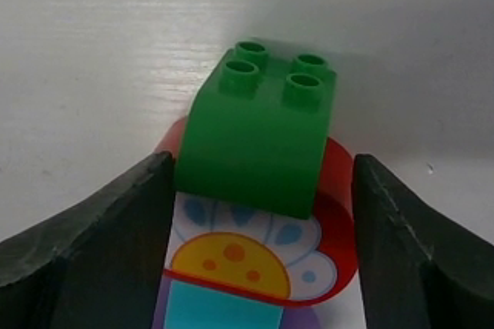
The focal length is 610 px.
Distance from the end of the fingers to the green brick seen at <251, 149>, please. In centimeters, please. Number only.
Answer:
2
